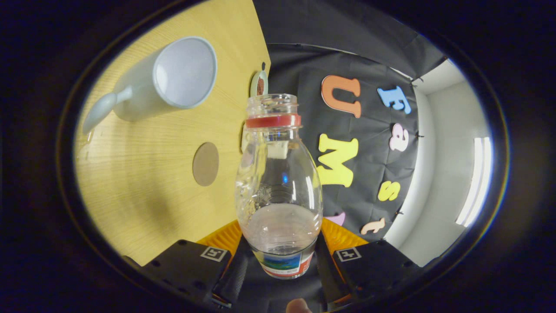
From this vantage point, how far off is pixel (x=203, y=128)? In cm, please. Roughly 28.3 cm.
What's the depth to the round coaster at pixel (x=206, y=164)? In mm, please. I'd say 306 mm.
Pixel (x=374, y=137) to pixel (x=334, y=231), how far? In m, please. Estimated: 1.003 m.
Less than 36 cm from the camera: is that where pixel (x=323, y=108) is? no
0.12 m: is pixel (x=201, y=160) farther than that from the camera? yes
